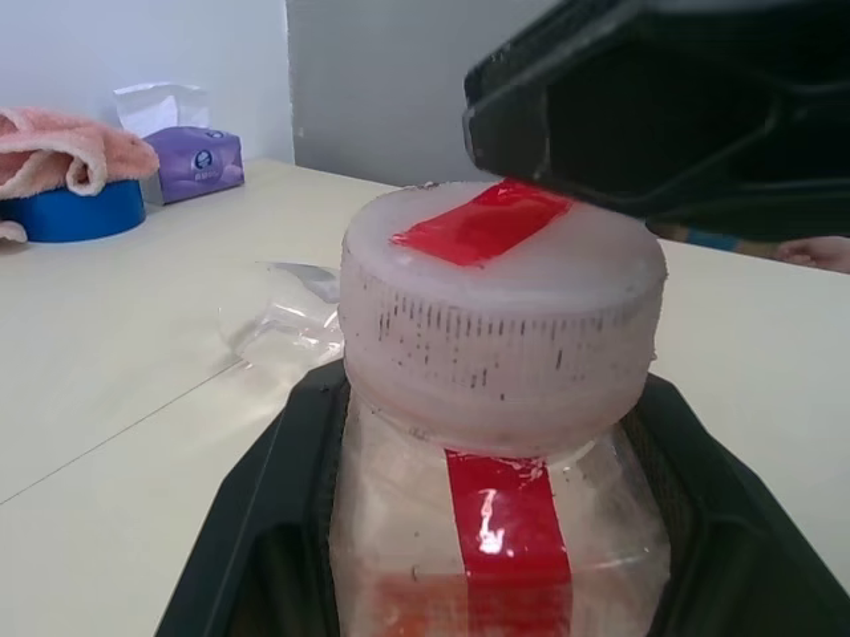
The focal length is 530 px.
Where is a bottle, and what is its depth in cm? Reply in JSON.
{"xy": [500, 418], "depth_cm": 6.0}
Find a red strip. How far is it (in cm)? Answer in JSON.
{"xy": [518, 554], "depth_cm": 6.0}
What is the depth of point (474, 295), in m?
0.055
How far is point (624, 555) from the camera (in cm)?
6.1
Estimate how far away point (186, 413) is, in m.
0.273
